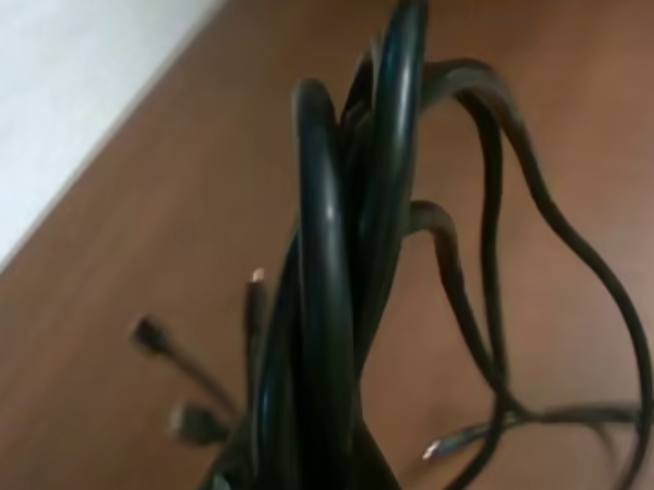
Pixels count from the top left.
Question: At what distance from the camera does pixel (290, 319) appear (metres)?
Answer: 0.083

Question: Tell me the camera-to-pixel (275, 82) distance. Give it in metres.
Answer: 0.690

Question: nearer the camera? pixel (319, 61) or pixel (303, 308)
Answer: pixel (303, 308)

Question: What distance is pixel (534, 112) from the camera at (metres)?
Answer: 0.577

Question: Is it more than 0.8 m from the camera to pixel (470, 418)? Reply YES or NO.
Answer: NO

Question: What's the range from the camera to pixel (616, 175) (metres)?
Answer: 0.515

